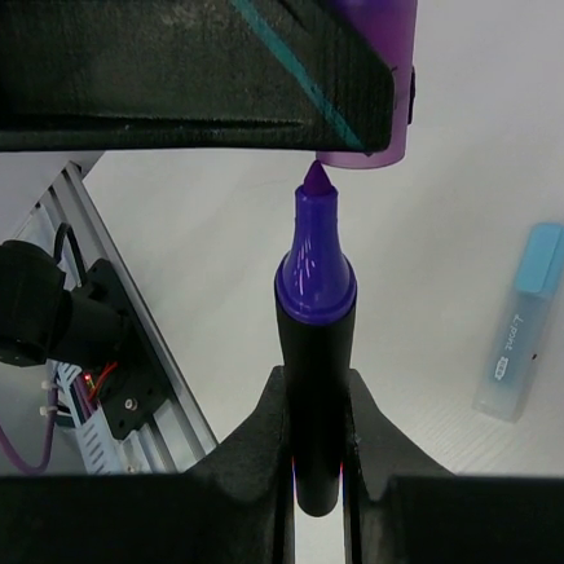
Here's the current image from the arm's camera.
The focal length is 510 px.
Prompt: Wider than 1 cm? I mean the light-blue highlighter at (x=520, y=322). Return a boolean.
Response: true

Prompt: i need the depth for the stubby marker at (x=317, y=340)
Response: The camera is 10.2 cm from the stubby marker at (x=317, y=340).

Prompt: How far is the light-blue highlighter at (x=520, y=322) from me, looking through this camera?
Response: Maybe 28.5 cm.

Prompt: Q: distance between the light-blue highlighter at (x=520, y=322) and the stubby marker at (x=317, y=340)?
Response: Just about 21.4 cm.

